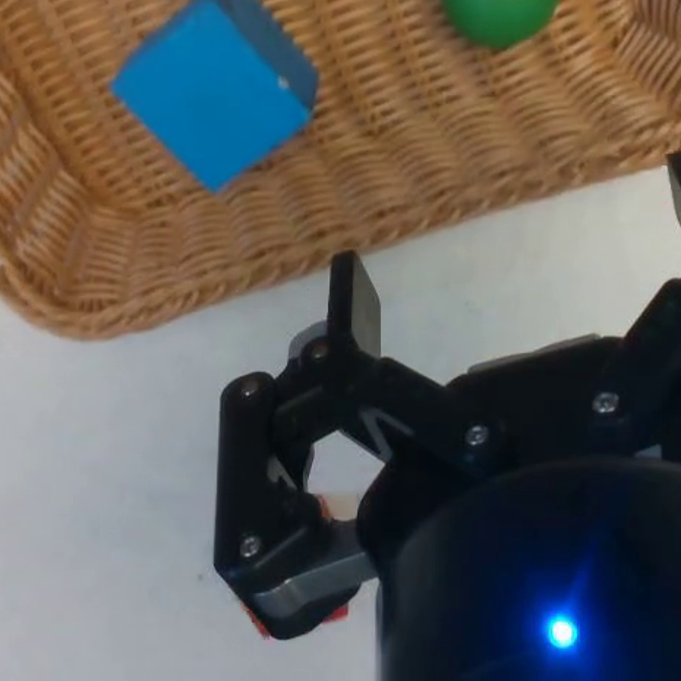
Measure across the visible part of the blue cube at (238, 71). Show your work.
Physical size ≈ 6.1 cm
Edge pixels: (160, 138), (285, 32)
Size in pixels = √((285 - 160)² + (138 - 32)²) = 164 px
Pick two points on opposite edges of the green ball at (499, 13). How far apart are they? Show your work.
Physical size ≈ 3.8 cm
Edge pixels: (447, 13), (552, 13)
Size in pixels = 552 - 447 = 105 px
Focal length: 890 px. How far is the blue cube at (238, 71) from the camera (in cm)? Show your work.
Depth = focal length × physical size / size in pixels = 890 × 6.1 / 164 = 33.1 cm
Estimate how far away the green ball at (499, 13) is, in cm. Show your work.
Depth = focal length × physical size / size in pixels = 890 × 3.8 / 105 = 32.2 cm
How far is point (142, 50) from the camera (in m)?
0.30
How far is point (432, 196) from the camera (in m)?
0.33
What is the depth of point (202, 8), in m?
0.29
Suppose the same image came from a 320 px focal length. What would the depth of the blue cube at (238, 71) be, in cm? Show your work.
Depth = focal length × physical size / size in pixels = 320 × 6.1 / 164 = 11.9 cm
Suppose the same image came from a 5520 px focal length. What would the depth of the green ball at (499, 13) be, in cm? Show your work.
Depth = focal length × physical size / size in pixels = 5520 × 3.8 / 105 = 199.8 cm
